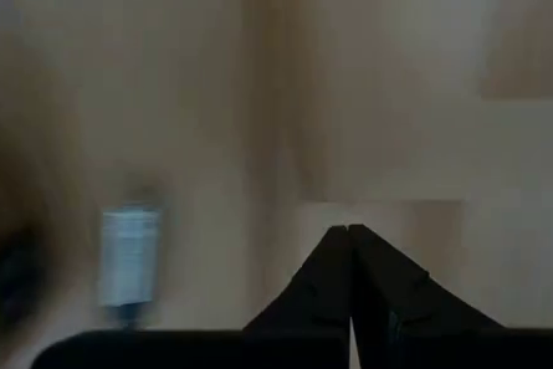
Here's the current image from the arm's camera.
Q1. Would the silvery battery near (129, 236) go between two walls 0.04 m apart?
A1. Yes

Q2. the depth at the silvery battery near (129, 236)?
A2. ~124 mm

